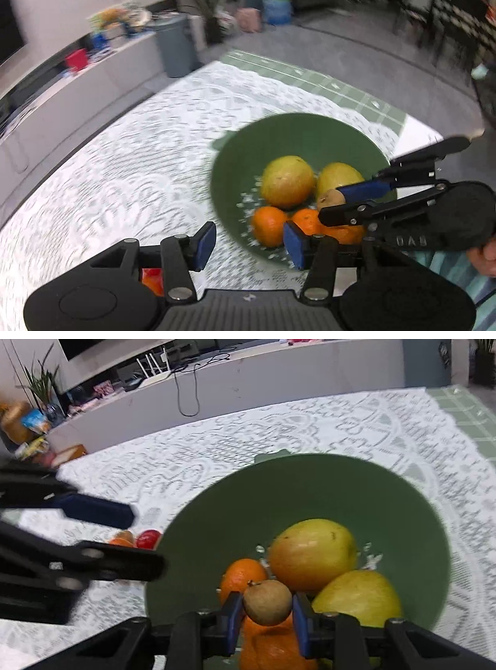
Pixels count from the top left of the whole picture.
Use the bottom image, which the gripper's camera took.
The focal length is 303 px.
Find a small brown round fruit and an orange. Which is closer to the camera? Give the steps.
Small brown round fruit: pixel (268, 602), depth ≈ 13.5 cm
Orange: pixel (273, 652), depth ≈ 15.7 cm
Comparison: 13.5 < 15.7
Closer: small brown round fruit
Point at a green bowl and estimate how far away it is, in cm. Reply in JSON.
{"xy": [354, 487], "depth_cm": 23.6}
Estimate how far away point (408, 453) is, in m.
0.346
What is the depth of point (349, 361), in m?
1.330
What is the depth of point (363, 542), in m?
0.257
